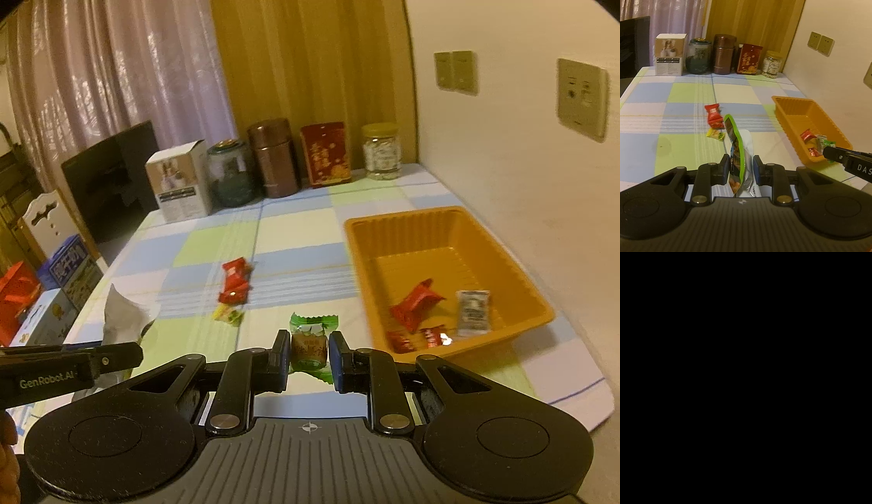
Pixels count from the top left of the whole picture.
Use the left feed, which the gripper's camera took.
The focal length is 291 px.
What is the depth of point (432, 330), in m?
0.32
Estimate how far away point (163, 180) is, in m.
0.65
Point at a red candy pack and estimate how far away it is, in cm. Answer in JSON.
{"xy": [235, 284], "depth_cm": 46.1}
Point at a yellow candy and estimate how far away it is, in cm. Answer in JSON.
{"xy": [229, 315], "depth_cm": 41.1}
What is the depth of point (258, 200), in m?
0.75
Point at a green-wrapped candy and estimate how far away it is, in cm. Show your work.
Location: (311, 343)
Edge pixels: (308, 375), (314, 316)
Span in pixels = sqrt((314 - 308)**2 + (375 - 316)**2) = 59 px
Real span ~ 3.0 cm
Distance = focal length * real span / span in pixels = 291 * 3.0 / 59 = 14.8 cm
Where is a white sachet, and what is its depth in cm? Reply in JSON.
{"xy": [471, 312], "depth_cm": 31.7}
